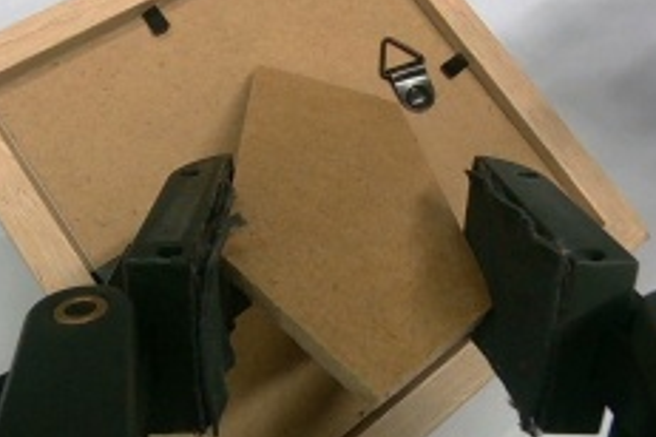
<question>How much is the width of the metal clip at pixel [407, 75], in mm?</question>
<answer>11 mm</answer>
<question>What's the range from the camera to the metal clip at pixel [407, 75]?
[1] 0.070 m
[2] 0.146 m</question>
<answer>[2] 0.146 m</answer>
